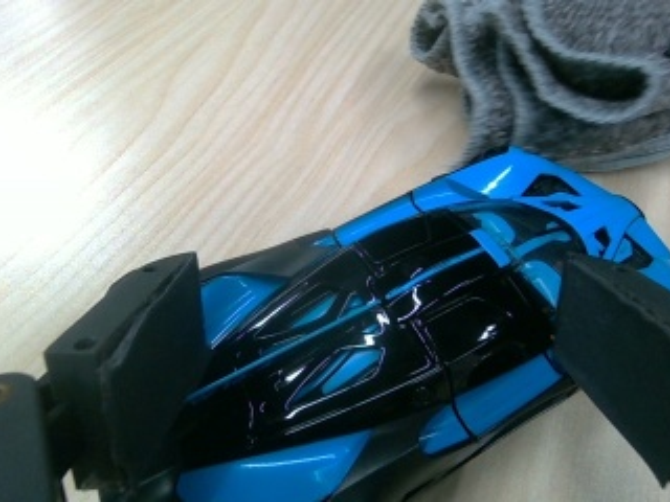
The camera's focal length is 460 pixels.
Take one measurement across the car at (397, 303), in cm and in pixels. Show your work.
Real size ≈ 6.4 cm
Edge pixels: (363, 215), (460, 462)
Apparent size = √((460 - 363)² + (462 - 215)²) = 265 px
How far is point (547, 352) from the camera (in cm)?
9.7
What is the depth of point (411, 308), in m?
0.101
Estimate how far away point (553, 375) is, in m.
0.096
